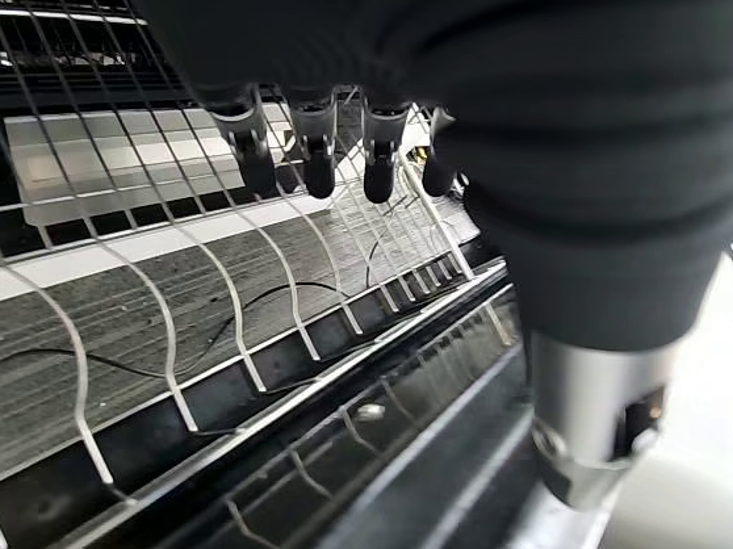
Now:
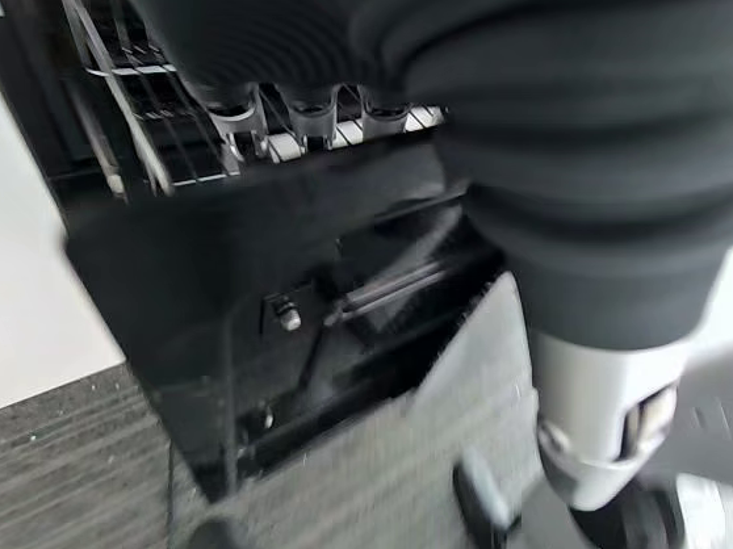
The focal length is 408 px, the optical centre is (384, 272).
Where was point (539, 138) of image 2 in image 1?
on the gripper
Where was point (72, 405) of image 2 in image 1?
out of view
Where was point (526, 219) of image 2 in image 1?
on the gripper
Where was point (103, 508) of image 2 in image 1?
out of view
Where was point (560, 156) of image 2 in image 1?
on the gripper
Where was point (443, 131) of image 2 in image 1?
on the gripper
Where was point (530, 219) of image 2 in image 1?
on the gripper
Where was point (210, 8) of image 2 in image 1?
on the gripper
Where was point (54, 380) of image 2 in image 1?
out of view
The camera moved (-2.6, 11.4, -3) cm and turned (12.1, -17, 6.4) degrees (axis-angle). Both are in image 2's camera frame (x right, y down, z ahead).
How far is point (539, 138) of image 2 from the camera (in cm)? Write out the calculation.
Match in image 1: it moves with the camera, so can't triangulate
Depth ~ 5.7 cm
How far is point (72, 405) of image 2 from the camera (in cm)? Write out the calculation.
Match in image 1: out of view, so can't triangulate
Depth ~ 56.7 cm
